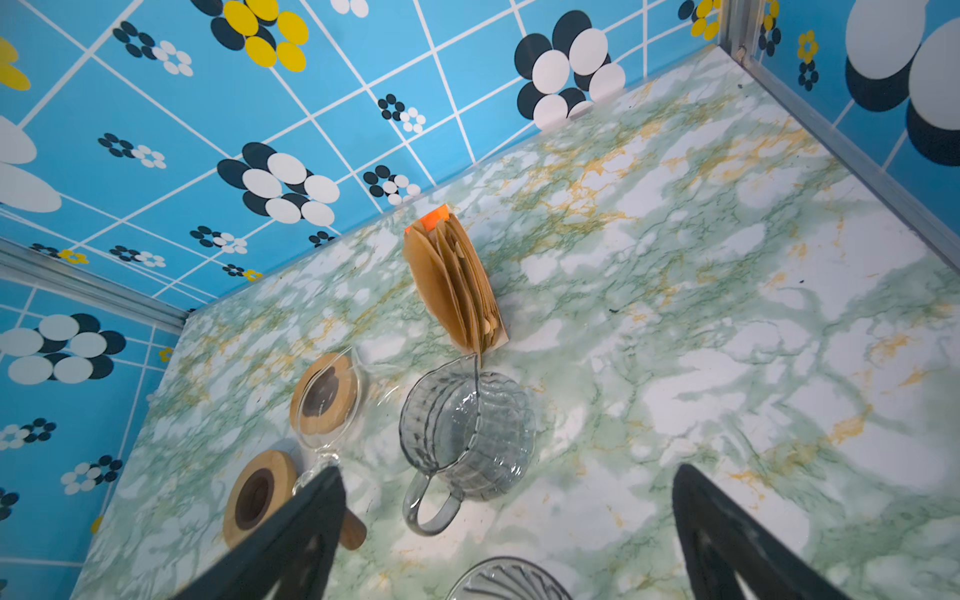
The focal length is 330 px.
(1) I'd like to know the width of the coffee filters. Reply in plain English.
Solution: roughly 70 mm
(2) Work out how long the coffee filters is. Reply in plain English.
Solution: 155 mm, roughly.
